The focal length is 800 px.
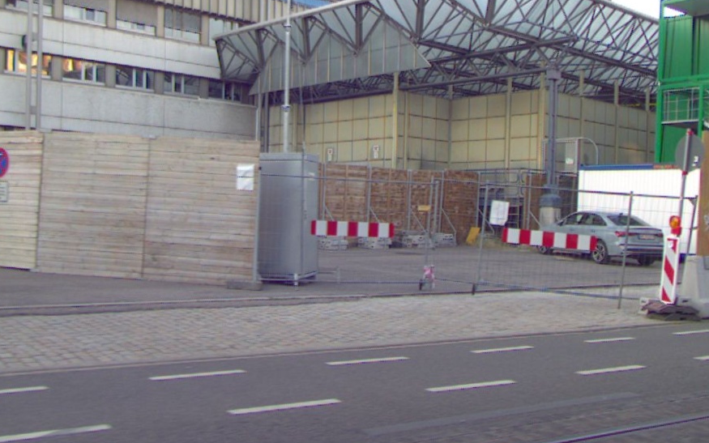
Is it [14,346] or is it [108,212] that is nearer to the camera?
[14,346]

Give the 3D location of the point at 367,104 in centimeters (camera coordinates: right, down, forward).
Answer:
(48, -494, 3503)

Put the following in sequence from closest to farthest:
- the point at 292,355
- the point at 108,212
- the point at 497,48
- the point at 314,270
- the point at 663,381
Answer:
the point at 663,381 < the point at 292,355 < the point at 108,212 < the point at 314,270 < the point at 497,48

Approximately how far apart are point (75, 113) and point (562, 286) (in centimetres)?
2312

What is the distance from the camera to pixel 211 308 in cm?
1123

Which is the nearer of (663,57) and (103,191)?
(103,191)

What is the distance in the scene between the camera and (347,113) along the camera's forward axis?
118 feet

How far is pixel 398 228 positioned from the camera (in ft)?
88.5

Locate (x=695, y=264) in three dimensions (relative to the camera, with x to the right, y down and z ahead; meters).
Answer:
(5.72, 0.69, 14.26)

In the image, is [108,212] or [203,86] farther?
[203,86]

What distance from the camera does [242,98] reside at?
3961 cm

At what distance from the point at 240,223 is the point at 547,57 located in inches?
979

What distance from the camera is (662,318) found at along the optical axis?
13470 millimetres

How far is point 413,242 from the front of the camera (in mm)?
26689

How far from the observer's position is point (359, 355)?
8.58 m

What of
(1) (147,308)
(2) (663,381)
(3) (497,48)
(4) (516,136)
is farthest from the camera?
(4) (516,136)

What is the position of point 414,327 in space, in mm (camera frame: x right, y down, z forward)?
(780, 1374, 10956)

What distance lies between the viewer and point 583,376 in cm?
797

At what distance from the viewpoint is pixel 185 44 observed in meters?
36.5

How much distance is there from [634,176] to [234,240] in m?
16.7

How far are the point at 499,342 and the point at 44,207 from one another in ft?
28.1

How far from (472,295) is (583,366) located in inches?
241

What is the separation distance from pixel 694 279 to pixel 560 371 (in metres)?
6.95
